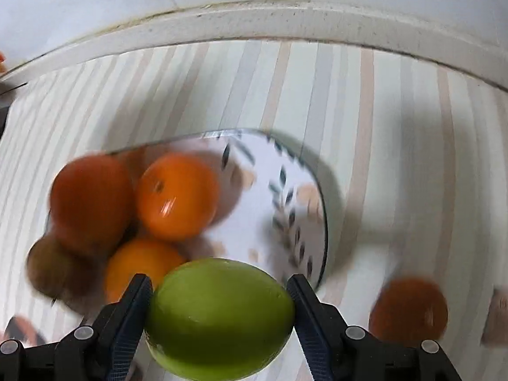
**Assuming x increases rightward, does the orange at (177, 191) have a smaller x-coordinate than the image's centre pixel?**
Yes

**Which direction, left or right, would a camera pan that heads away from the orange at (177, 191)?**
Right

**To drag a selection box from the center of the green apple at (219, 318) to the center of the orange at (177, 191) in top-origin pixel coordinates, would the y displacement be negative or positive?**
Negative

